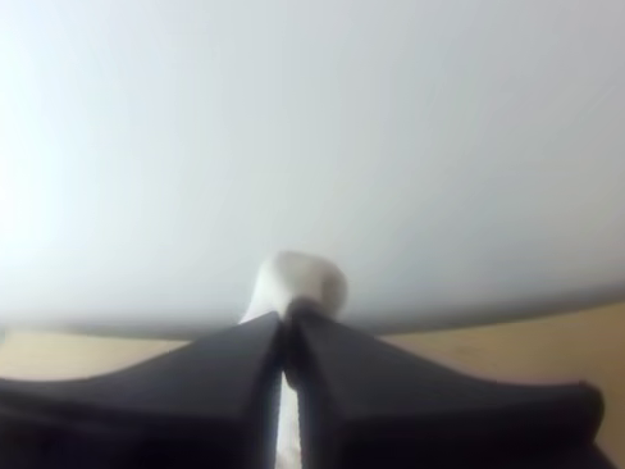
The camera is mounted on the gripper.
The camera sees point [488, 303] at a depth of 64.8 centimetres.
Measured from the camera, the farther of point [597, 59] and point [429, 281] is point [429, 281].
Straight-line distance, point [168, 317] to point [429, 281]: 49.4 centimetres.
Of the two, point [168, 317] and point [56, 54], the one nearest the camera is point [56, 54].
